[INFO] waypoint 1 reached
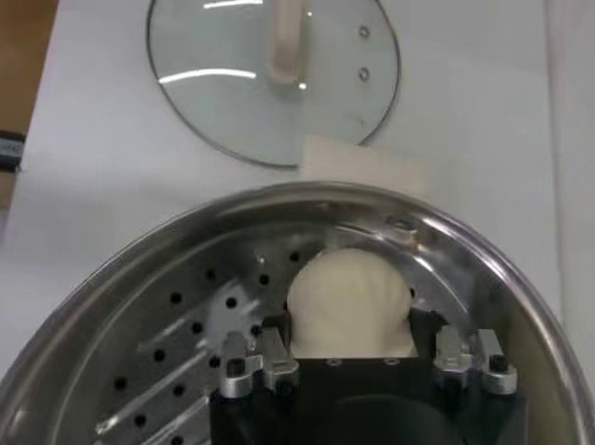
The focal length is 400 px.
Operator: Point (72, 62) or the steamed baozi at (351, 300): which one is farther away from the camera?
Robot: point (72, 62)
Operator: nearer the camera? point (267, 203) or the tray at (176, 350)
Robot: point (267, 203)
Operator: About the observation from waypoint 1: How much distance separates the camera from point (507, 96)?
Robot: 49.9 centimeters
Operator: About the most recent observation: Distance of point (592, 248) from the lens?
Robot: 43.5 centimeters
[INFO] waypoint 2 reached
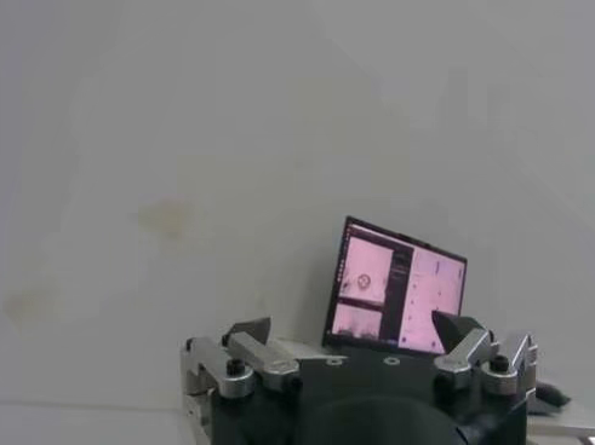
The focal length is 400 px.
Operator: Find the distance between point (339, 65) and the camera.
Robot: 86.1 centimeters
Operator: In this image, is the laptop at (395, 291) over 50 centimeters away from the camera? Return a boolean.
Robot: true
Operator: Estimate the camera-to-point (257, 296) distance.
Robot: 78.3 centimeters
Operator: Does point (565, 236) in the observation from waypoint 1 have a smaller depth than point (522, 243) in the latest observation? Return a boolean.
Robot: true
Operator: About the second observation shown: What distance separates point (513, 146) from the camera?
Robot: 107.7 centimeters
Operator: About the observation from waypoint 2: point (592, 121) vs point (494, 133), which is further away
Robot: point (592, 121)
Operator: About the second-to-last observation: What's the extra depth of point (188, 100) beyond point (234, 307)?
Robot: 17.9 centimeters
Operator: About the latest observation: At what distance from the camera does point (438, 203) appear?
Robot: 97.2 centimeters
